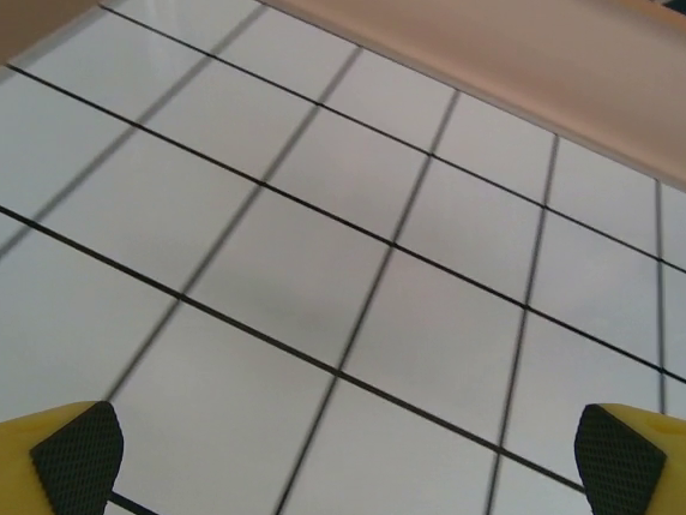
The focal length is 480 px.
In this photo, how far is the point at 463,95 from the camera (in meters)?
0.437

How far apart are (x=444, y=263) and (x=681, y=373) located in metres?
0.176

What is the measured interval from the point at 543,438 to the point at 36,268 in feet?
1.001

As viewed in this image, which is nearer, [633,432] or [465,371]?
[633,432]

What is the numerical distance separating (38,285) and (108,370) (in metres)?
0.066

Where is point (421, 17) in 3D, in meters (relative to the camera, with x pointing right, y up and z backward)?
(0.074, 0.225, -0.440)

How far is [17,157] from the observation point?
0.983 ft

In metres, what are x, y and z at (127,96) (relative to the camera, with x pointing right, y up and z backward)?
(-0.160, 0.119, -0.348)

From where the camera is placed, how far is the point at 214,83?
375mm

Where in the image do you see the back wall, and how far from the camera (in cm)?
[500,46], 43.2 cm

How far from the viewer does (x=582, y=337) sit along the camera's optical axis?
318mm

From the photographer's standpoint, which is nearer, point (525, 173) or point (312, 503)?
point (312, 503)

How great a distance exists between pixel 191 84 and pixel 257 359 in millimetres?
231

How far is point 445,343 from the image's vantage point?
29.4cm

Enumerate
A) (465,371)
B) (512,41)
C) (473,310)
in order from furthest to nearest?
(512,41) → (473,310) → (465,371)

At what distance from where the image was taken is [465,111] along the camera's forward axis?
1.393ft

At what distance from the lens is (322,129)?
373 millimetres

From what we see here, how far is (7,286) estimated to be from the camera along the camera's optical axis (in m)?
0.255
